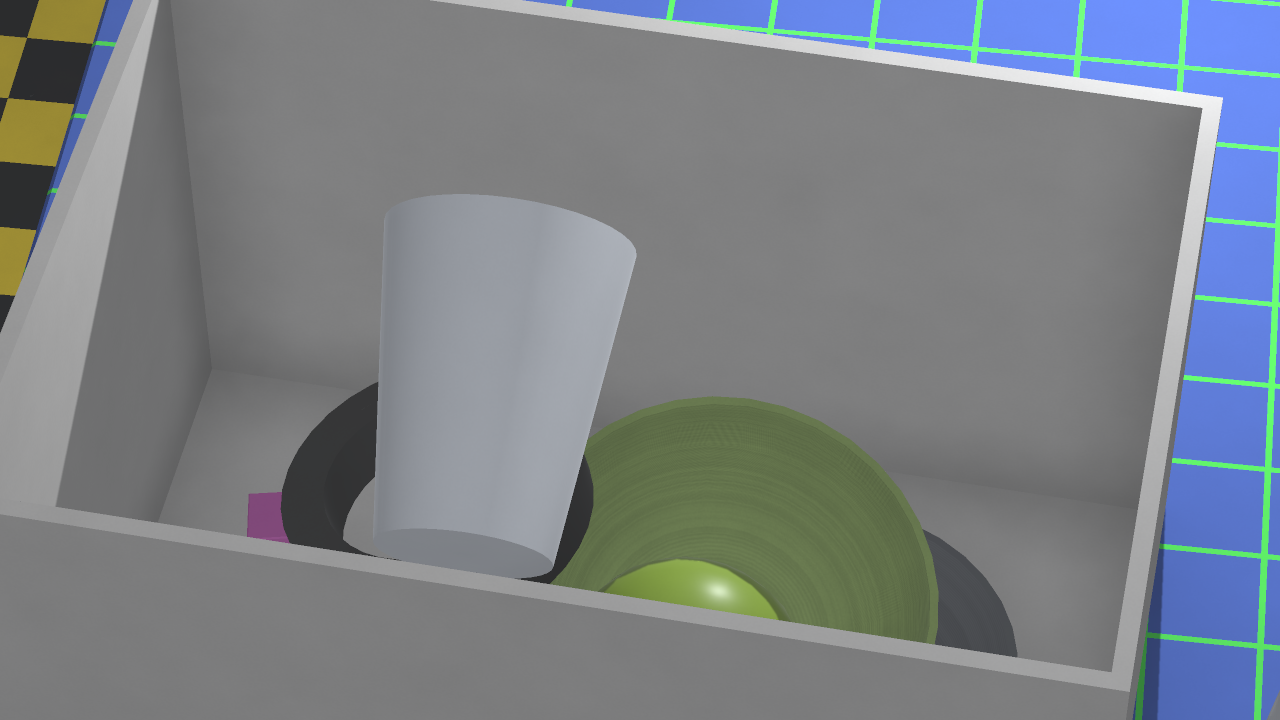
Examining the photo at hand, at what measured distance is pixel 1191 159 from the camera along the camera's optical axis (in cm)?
150.9

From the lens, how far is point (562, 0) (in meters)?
1.842

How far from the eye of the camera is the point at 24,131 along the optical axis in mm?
2736

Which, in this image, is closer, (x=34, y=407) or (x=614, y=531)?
(x=34, y=407)

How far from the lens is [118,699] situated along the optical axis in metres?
1.434

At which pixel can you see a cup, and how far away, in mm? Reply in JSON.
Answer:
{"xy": [489, 376], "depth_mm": 1429}

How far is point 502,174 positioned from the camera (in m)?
1.585

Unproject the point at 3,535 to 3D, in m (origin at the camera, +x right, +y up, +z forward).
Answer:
(-0.202, -0.056, 1.379)

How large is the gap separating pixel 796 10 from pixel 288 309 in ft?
0.966

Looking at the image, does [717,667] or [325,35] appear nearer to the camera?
[717,667]

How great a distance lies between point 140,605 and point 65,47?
4.711ft

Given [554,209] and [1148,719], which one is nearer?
[554,209]

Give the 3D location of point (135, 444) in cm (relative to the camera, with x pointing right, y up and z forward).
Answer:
(-18.5, -3.1, 159.7)

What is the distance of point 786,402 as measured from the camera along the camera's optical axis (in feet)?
5.405

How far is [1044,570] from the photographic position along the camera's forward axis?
163.4cm

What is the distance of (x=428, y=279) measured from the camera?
144.2cm

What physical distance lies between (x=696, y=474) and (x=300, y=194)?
0.602 feet

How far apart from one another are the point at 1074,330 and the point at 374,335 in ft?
0.893
